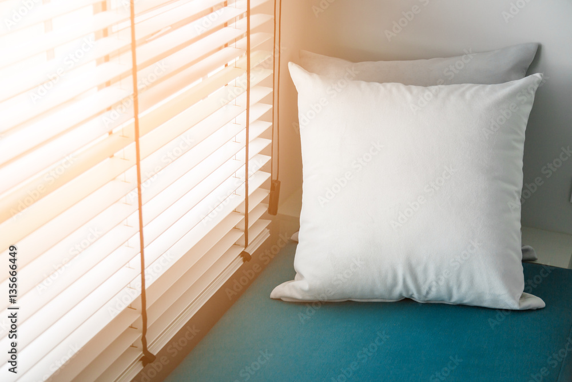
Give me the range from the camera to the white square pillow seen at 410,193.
151 centimeters.
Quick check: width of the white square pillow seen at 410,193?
39 centimeters.
